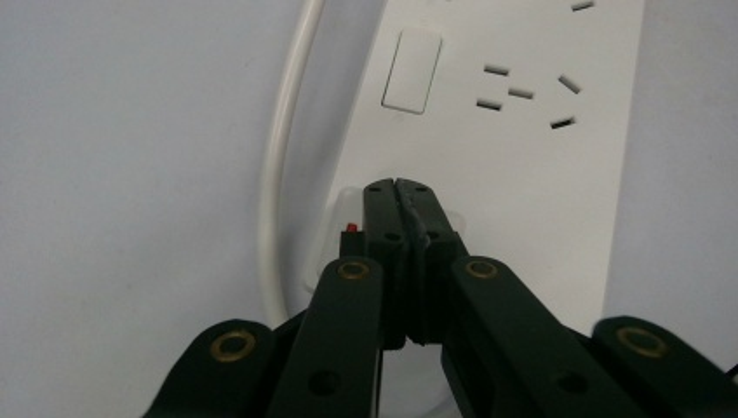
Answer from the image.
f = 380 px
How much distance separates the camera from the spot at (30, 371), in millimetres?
Approximately 133 mm.
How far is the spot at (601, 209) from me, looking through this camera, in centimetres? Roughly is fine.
Approximately 11 cm.
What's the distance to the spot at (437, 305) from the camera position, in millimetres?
Approximately 79 mm.
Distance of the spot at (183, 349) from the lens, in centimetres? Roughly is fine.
Approximately 13 cm.
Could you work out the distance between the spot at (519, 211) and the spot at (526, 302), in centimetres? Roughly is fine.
Approximately 5 cm.
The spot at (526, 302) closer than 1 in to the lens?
Nope.
